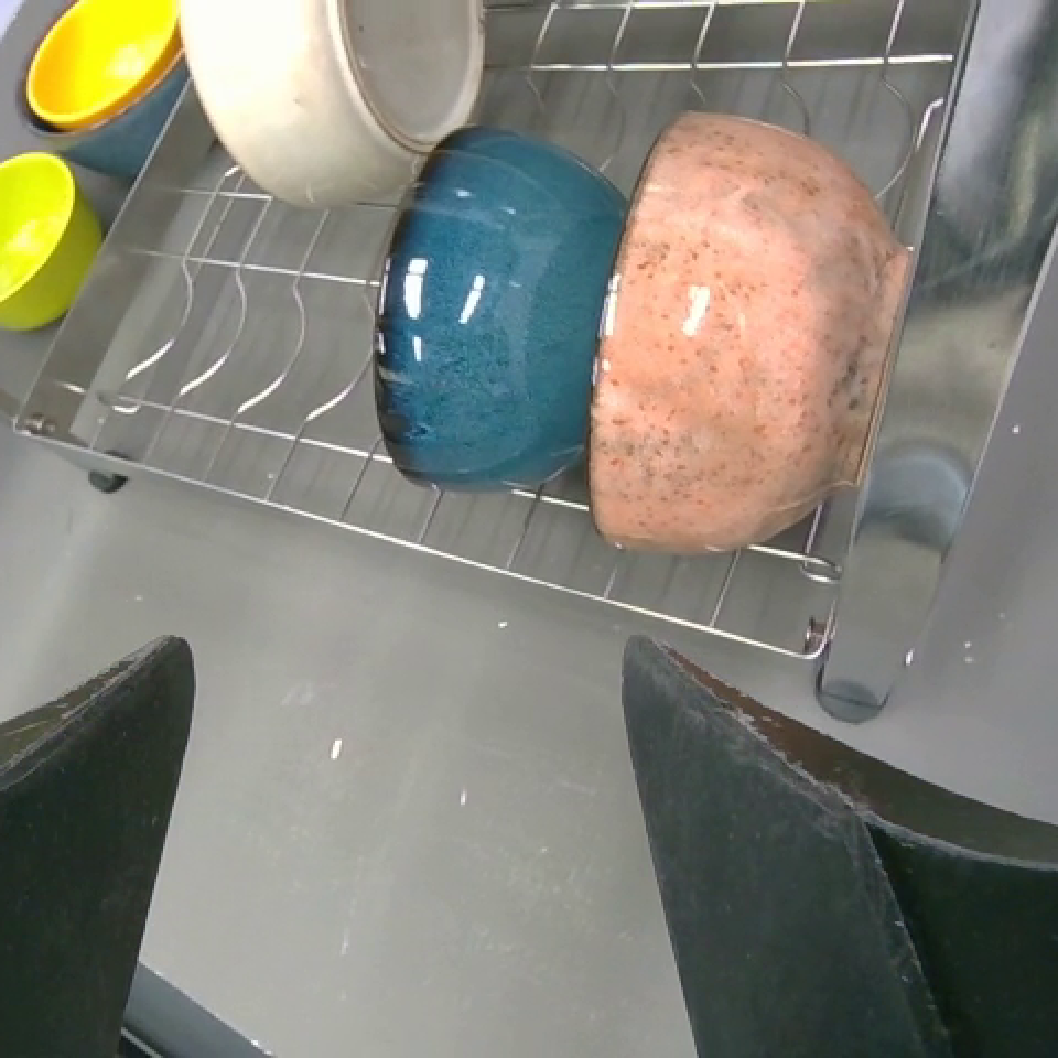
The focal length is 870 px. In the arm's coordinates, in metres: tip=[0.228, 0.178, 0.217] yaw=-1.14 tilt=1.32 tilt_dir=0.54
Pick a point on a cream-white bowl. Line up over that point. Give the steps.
Cream-white bowl: at (331, 98)
Spot straight below the gripper: (617, 801)
Gap right in the image ≈ -0.060 m
Gap up in the image ≈ 0.240 m
Image right, in the arm's axes = (cos(yaw), sin(yaw)) = (cos(-1.14), sin(-1.14)) = (0.418, -0.909)
Image up, in the arm's axes = (-sin(yaw), cos(yaw)) = (0.909, 0.418)
Move = gap right · image right + gap up · image up = -0.060 · (0.418, -0.909) + 0.240 · (0.909, 0.418) = (0.193, 0.155) m
New position = tip + move = (0.228, 0.178) + (0.193, 0.155) = (0.421, 0.333) m
Distance to move = √(0.193² + 0.155²) = 0.248 m
Lined up already (within 0.02 m)? 0.248 ≥ 0.02, so no
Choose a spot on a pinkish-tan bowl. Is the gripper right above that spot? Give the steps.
Pinkish-tan bowl: at (763, 265)
Spot straight below the gripper: (617, 801)
Gap right in the image ≈ 0.072 m
Gap up in the image ≈ 0.097 m
Image right, in the arm's axes = (cos(yaw), sin(yaw)) = (cos(-1.14), sin(-1.14)) = (0.418, -0.909)
Image up, in the arm's axes = (-sin(yaw), cos(yaw)) = (0.909, 0.418)
Move = gap right · image right + gap up · image up = 0.072 · (0.418, -0.909) + 0.097 · (0.909, 0.418) = (0.118, -0.025) m
New position = tip + move = (0.228, 0.178) + (0.118, -0.025) = (0.346, 0.153) m
Distance to move = √(0.118² + (-0.025)²) = 0.121 m
Lined up (within 0.02 m)? 0.121 ≥ 0.02, so no
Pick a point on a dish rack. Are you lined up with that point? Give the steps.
Dish rack: at (203, 364)
Spot straight below the gripper: (617, 801)
Gap right in the image ≈ -0.204 m
Gap up in the image ≈ 0.240 m
Image right, in the arm's axes = (cos(yaw), sin(yaw)) = (cos(-1.14), sin(-1.14)) = (0.418, -0.909)
Image up, in the arm's axes = (-sin(yaw), cos(yaw)) = (0.909, 0.418)
Move = gap right · image right + gap up · image up = -0.204 · (0.418, -0.909) + 0.240 · (0.909, 0.418) = (0.133, 0.286) m
New position = tip + move = (0.228, 0.178) + (0.133, 0.286) = (0.361, 0.464) m
Distance to move = √(0.133² + 0.286²) = 0.315 m
Lined up (within 0.02 m)? 0.315 ≥ 0.02, so no
